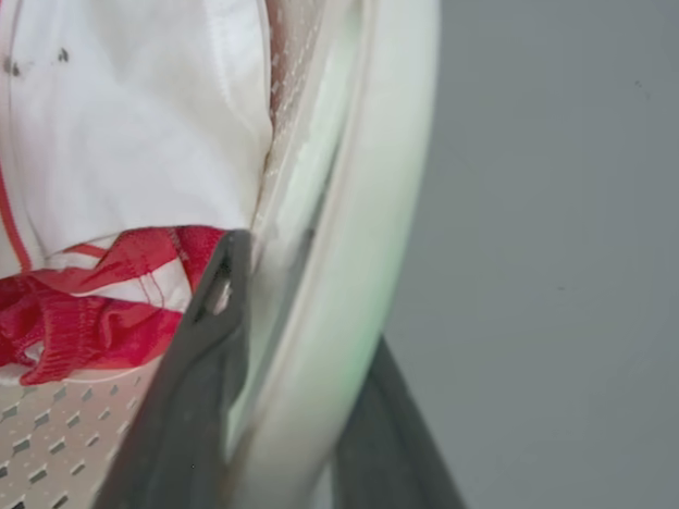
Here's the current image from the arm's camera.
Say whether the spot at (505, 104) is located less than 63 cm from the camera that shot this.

Yes.

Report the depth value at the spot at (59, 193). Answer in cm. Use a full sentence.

The depth of the spot at (59, 193) is 16.4 cm.

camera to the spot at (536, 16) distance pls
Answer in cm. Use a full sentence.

Looking through the camera, the spot at (536, 16) is about 47.6 cm away.

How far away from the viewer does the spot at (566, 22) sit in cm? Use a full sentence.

Measured from the camera, the spot at (566, 22) is 48.0 cm away.

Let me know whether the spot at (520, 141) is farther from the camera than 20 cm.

Yes.

